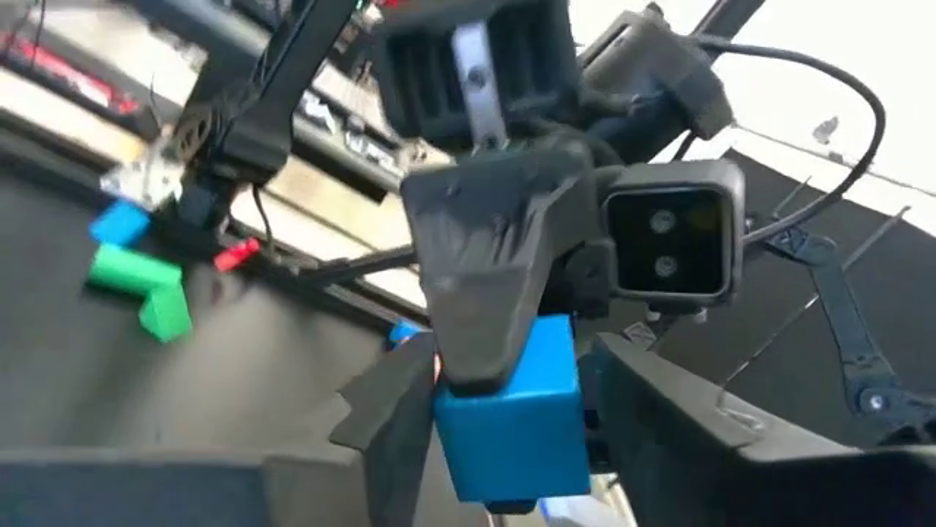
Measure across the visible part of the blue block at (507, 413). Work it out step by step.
Real size ≈ 2.8 cm
Opposite edges: (437, 423), (580, 403)
Size in pixels = √((580 - 437)² + (423 - 403)²) = 144 px
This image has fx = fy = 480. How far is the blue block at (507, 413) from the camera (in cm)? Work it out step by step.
Distance = focal length · real size / size in pixels = 480 · 2.8 / 144 = 9.3 cm
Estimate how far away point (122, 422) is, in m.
0.311
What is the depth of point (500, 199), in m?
0.133
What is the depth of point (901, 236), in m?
1.916
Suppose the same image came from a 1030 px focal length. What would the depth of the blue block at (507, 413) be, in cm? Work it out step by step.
Distance = focal length · real size / size in pixels = 1030 · 2.8 / 144 = 20.0 cm
